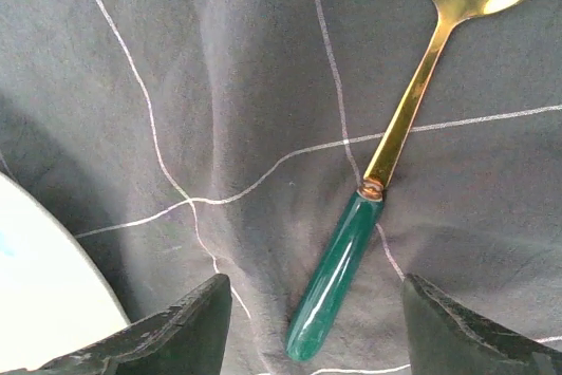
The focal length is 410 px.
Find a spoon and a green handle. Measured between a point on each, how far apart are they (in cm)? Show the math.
Spoon: at (461, 1), depth ≈ 10.6 cm
Green handle: at (320, 303), depth ≈ 16.2 cm
Offset across the image ≈ 9.5 cm
Depth offset = 16.2 − 10.6 = 5.6 cm
Total distance = √(offset across the image² + depth offset²) = √(9.5² + 5.6²) = 11.0 cm
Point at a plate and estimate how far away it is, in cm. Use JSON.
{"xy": [48, 303], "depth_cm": 21.6}
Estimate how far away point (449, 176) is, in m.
0.129
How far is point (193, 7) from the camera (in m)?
0.129
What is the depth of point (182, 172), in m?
0.160
